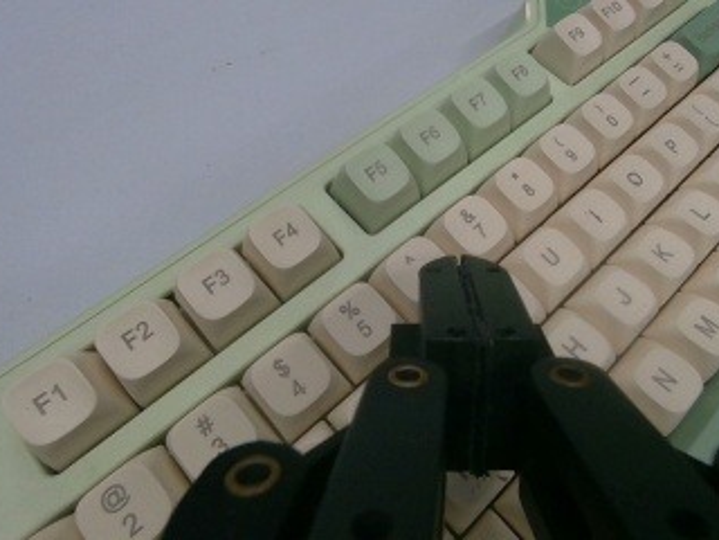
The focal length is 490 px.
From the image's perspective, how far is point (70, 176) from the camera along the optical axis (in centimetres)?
17.9

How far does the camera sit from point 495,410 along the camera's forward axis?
74 mm

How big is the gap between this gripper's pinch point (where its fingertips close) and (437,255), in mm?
12

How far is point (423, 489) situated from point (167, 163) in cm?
16.1

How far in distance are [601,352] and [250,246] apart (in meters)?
0.085

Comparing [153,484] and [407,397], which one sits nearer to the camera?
[407,397]

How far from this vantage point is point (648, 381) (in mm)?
104

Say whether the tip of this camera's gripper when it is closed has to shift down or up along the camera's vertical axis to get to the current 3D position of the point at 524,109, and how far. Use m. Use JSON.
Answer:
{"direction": "up", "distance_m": 0.055}

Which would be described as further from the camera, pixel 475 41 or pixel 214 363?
pixel 475 41

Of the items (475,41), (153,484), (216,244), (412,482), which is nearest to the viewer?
(412,482)

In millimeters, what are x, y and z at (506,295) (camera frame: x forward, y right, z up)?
(85, 26, -5)

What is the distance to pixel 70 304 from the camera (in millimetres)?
155

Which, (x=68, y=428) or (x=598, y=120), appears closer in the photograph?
(x=68, y=428)

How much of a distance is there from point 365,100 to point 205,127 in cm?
6.1

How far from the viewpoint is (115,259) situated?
0.162 meters

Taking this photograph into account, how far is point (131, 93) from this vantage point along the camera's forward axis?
7.79 inches

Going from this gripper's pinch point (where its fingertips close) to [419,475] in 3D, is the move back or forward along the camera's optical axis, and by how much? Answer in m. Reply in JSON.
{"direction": "back", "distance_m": 0.059}

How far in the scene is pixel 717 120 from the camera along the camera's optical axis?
14.0 cm

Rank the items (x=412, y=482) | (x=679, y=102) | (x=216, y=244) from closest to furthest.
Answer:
(x=412, y=482)
(x=216, y=244)
(x=679, y=102)

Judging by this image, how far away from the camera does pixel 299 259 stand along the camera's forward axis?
0.116m

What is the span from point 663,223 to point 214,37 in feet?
0.619

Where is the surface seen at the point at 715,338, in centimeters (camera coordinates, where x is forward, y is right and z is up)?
(10.8, 8.5, -1.6)

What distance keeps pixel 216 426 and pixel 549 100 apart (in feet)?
0.429

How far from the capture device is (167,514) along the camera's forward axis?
9.5cm

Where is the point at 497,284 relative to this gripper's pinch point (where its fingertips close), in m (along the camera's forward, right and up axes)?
(-0.023, 0.005, 0.005)

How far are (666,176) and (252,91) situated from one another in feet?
0.495

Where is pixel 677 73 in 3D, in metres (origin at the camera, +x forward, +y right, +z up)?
(0.145, 0.101, 0.063)
